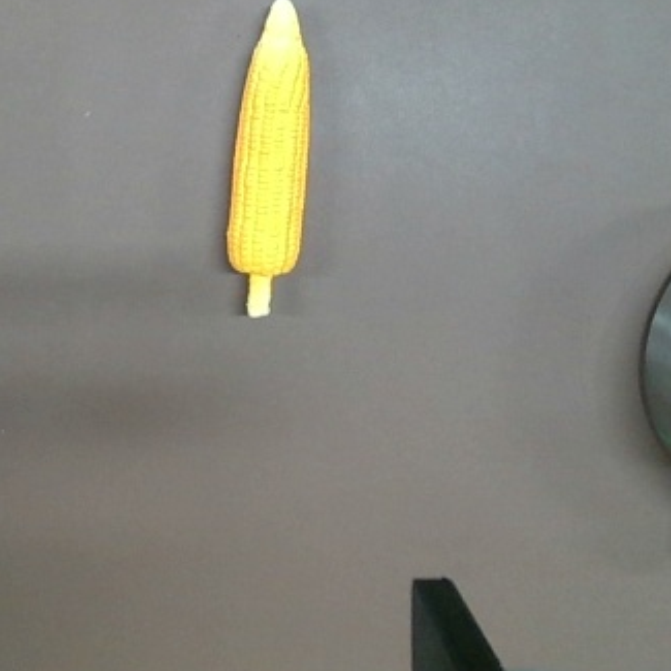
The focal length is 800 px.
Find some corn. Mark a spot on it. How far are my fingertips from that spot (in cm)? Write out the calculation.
Where the fingertips would meet: at (179, 591), depth ≈ 16.4 cm
Corn: at (271, 162), depth ≈ 51.9 cm
Forward = object depth − fingertip depth = 51.9 − 16.4 = 35.5 cm
Right of the fingertips ≈ 3.6 cm
Down from the fingertips ≈ -15.0 cm
Straight-line distance = √(forward² + right² + down²) = √(35.5² + 3.6² + (-15.0)²) = 38.7 cm
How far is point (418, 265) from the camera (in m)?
0.570
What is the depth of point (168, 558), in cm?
61.1
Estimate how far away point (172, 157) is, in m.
0.562
